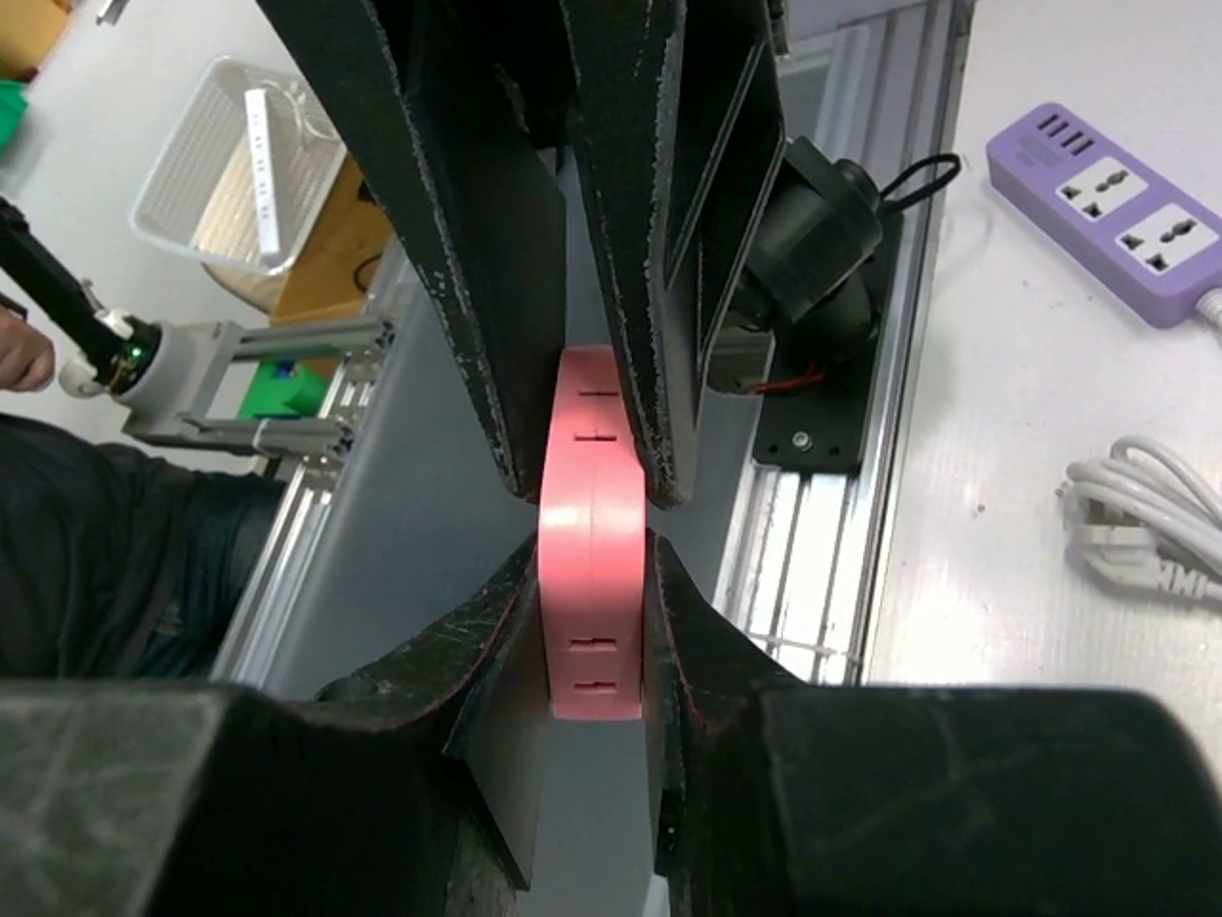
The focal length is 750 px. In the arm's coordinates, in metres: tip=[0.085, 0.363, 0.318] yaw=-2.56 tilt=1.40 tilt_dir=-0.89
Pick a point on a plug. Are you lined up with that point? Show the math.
Plug: pixel (596, 553)
Where the gripper would land, going straight down: (599, 548)
Error right in the picture ≈ 0.016 m
Error up in the picture ≈ -0.013 m
Picture right, in the arm's axes = (cos(yaw), sin(yaw)) = (cos(-2.56), sin(-2.56)) = (-0.836, -0.549)
Picture up, in the arm's axes = (-sin(yaw), cos(yaw)) = (0.549, -0.836)
Move = error right × picture right + error up × picture up = 0.016 × (-0.836, -0.549) + (-0.013) × (0.549, -0.836) = (-0.021, 0.002) m
Goal = tip + move = (0.085, 0.363) + (-0.021, 0.002) = (0.064, 0.365) m
Distance to move = √((-0.021)² + 0.002²) = 0.021 m
Lined up (within 0.02 m)? 0.021 ≥ 0.02, so no
